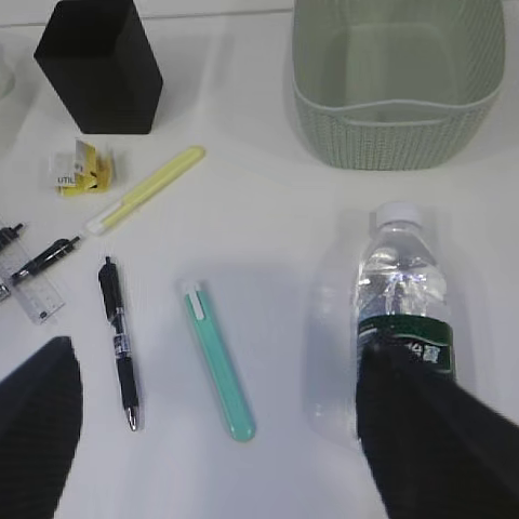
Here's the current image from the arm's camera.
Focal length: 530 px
Operator: What gripper opening do I need for the green knife @ (x=218, y=357) (millimetres)? Just the number.
Robot: 20
Operator: From the image, estimate how long the green knife @ (x=218, y=357) really is. Answer in millimetres. Just the number.
Robot: 131
